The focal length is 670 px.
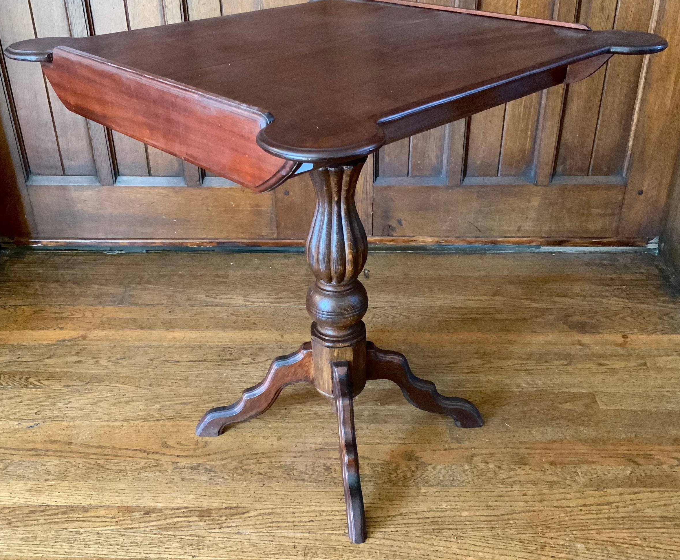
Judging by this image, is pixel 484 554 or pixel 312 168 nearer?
pixel 312 168

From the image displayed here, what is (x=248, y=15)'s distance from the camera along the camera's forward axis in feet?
4.79

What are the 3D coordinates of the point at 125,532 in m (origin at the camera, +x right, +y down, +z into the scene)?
(-0.40, 0.47, 1.25)

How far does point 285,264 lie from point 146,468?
0.90 metres

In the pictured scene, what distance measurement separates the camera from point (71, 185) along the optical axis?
2.13 m

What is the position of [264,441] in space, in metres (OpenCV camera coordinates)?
(-0.16, 0.35, 1.46)

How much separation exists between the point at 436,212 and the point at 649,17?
0.82 metres

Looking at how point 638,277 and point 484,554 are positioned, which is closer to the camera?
point 484,554

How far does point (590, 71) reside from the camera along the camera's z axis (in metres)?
1.17

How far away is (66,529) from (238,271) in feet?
3.30

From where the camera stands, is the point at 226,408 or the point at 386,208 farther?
the point at 386,208

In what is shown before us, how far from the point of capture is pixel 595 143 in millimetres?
2063

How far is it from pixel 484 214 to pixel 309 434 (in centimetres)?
102

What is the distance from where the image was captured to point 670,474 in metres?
1.36

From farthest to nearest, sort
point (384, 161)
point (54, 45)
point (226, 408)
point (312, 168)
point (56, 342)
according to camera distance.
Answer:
point (384, 161), point (56, 342), point (226, 408), point (54, 45), point (312, 168)

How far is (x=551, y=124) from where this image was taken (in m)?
2.01

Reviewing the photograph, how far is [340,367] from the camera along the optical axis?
4.32ft

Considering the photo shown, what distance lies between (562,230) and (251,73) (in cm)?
143

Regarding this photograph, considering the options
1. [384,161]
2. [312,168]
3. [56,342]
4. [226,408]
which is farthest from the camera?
[384,161]

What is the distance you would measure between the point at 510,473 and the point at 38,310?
1362 millimetres

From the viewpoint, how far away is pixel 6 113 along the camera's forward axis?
2.04 m

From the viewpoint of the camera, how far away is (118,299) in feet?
6.44

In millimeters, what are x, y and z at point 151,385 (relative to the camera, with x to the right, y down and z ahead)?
(-457, 256, 1618)
